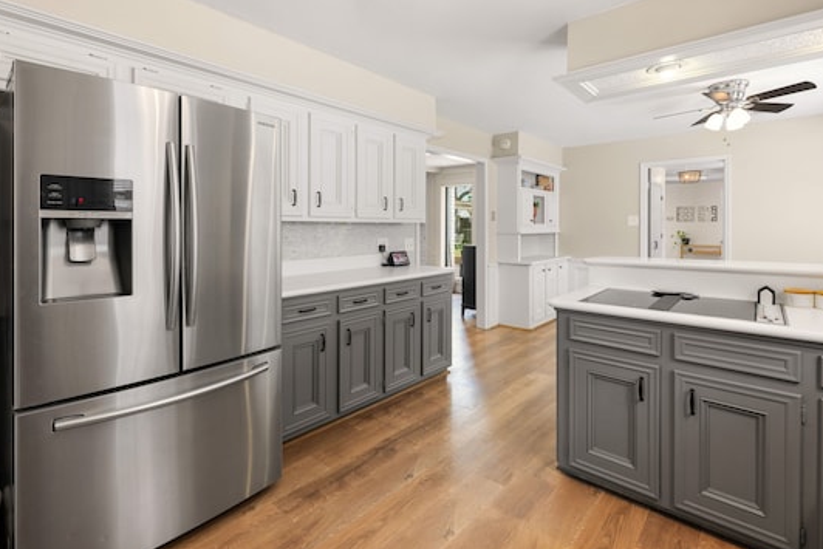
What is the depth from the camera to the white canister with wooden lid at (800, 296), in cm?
209.0
